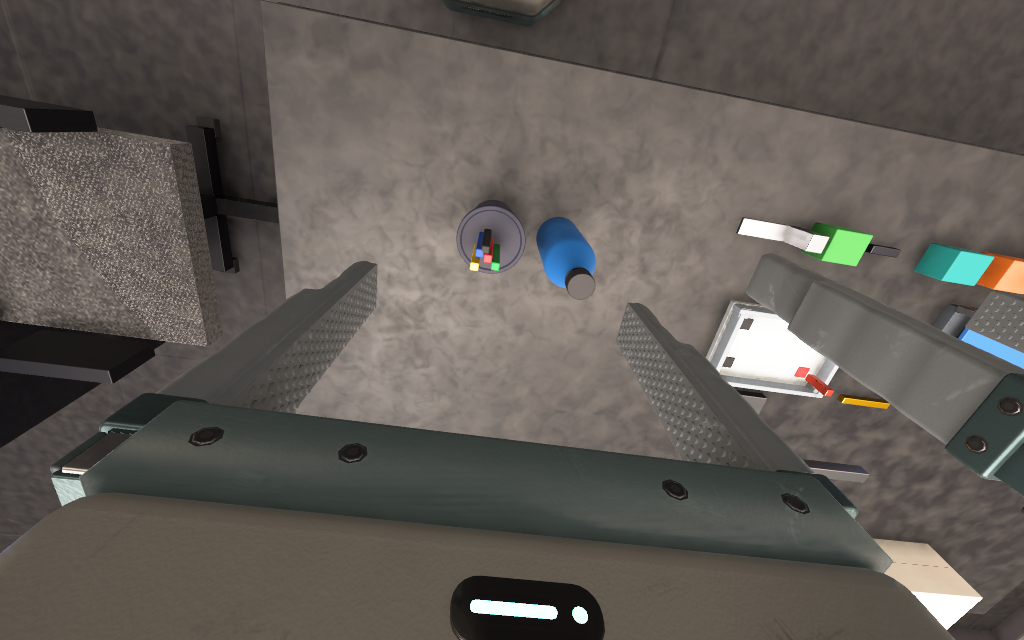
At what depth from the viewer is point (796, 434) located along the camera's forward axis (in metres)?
0.837

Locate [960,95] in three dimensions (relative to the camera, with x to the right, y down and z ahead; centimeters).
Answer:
(138.1, -69.1, 122.6)

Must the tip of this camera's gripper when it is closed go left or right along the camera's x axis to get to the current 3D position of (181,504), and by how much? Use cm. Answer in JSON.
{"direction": "left", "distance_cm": 4.1}

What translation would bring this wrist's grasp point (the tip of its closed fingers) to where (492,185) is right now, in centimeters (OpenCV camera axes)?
(-2.4, -19.6, 39.6)

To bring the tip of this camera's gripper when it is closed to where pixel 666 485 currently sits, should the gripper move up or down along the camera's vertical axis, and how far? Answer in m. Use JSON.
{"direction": "down", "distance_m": 0.039}

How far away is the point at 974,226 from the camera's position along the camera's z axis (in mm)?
650

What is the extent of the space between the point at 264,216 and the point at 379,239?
868 mm

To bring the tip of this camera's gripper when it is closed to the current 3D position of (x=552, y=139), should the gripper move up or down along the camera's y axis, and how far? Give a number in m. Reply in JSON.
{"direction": "up", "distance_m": 0.254}

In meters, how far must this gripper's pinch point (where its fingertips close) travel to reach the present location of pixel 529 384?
0.575

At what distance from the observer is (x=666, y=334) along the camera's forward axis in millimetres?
173

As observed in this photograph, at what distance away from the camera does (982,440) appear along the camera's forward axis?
10.7cm

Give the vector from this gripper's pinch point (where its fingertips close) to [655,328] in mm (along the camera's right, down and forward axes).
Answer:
(70, 12, -29)

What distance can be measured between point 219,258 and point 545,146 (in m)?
1.254

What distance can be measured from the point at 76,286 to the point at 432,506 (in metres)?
1.286

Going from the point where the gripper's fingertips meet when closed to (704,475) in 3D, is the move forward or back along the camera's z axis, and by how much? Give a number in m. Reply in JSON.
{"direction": "back", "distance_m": 0.129}

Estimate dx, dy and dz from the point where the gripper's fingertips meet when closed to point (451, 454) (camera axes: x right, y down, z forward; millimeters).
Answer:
(-6, 33, -136)

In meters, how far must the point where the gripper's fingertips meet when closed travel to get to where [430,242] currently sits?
0.465

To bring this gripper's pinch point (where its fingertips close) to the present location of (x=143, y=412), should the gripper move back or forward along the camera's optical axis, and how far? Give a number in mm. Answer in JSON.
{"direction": "back", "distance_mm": 127}

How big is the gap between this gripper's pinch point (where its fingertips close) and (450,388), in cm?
58.6

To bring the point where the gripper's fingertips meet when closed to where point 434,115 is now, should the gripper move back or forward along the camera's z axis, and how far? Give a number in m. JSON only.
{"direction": "forward", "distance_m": 0.353}
